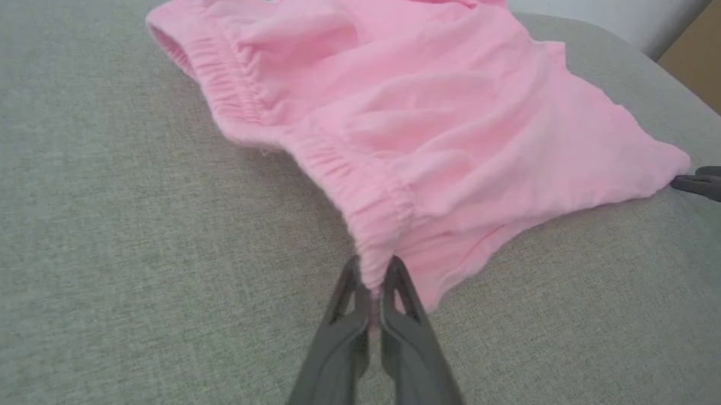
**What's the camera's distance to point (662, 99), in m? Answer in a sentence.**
Point (662, 99) sits 0.392 m from the camera.

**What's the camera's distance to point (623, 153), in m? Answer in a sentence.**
Point (623, 153) sits 0.259 m from the camera.

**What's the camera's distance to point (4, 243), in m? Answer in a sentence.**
Point (4, 243) sits 0.139 m from the camera.

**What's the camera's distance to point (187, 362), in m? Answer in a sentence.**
Point (187, 362) sits 0.130 m from the camera.

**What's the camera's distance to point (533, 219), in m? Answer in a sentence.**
Point (533, 219) sits 0.201 m from the camera.

